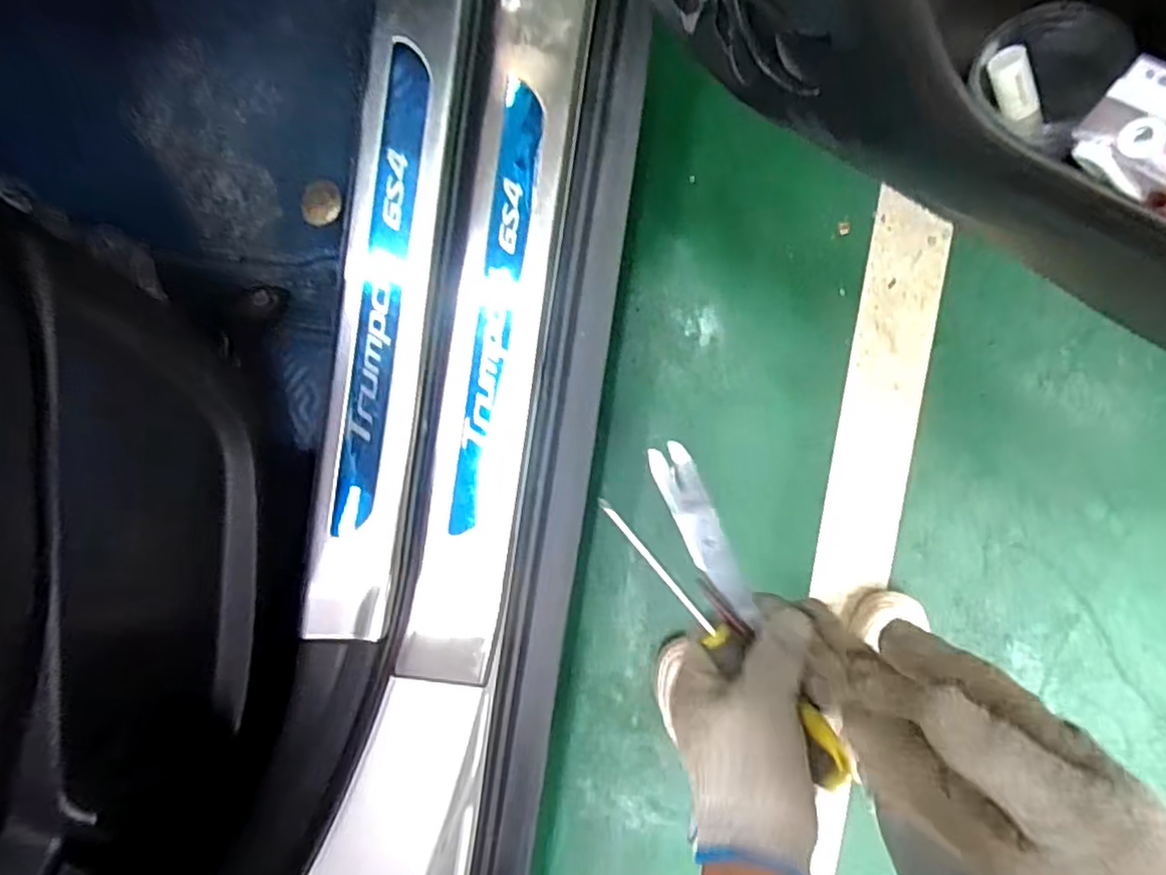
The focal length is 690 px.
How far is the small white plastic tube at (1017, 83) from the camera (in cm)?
34.4
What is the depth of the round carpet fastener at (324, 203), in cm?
62.1
